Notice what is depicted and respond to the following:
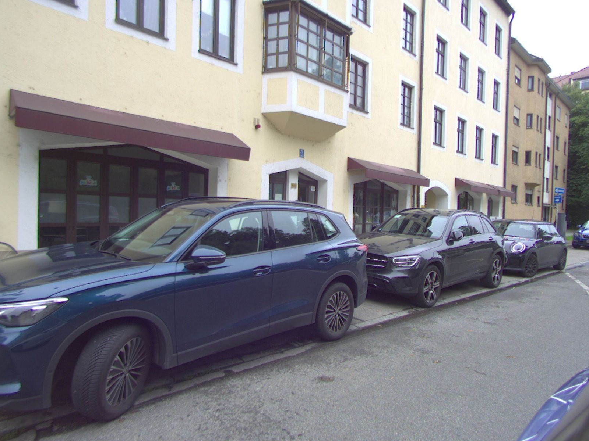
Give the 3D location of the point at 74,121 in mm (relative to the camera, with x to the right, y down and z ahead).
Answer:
(-3886, -1691, 6177)

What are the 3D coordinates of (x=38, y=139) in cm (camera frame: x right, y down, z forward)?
(-475, -144, 645)

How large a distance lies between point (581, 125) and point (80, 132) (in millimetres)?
57027

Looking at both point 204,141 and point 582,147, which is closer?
point 204,141

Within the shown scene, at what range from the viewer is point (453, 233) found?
6941 millimetres

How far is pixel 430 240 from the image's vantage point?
6588 mm

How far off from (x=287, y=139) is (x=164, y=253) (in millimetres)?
8444

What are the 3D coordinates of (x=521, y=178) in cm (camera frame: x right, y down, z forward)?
(1665, -298, 2822)

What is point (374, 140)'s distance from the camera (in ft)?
47.6

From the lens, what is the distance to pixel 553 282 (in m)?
8.89

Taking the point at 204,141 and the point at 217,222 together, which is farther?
the point at 204,141

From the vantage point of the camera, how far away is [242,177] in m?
9.89

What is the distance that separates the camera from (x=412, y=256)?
20.2 feet

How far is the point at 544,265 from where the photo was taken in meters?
10.4

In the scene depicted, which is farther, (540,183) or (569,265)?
(540,183)

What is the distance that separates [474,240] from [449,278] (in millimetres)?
1104

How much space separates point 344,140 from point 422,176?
451cm

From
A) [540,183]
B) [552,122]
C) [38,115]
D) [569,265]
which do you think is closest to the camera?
[38,115]

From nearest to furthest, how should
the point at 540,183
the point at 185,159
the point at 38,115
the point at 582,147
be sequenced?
the point at 38,115 < the point at 185,159 < the point at 540,183 < the point at 582,147

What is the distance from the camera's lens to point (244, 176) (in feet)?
32.6

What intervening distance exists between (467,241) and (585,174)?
50.8 m

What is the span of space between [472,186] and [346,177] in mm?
11712

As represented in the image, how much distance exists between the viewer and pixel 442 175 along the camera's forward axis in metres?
19.0
